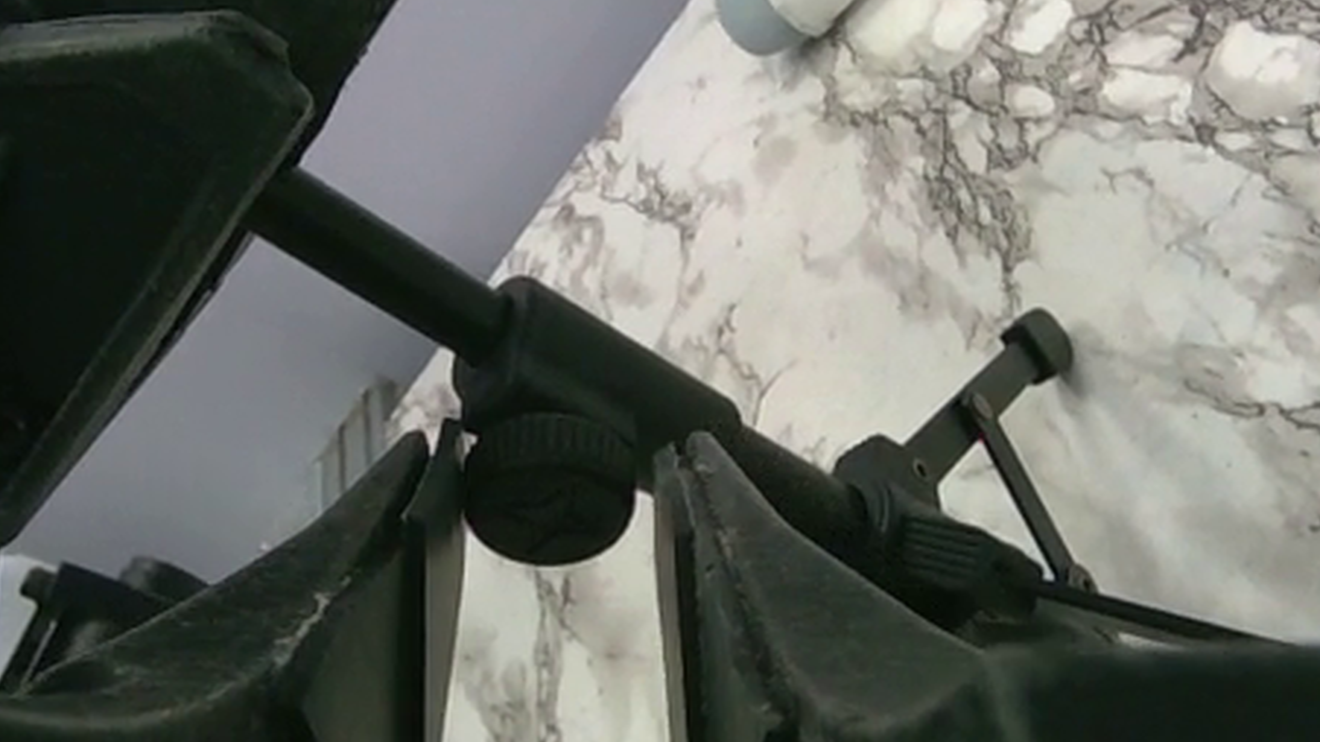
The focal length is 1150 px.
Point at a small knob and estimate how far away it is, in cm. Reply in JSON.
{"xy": [550, 477], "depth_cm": 13.8}
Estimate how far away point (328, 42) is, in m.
0.127
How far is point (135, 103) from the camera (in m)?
0.114
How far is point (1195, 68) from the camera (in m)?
0.299
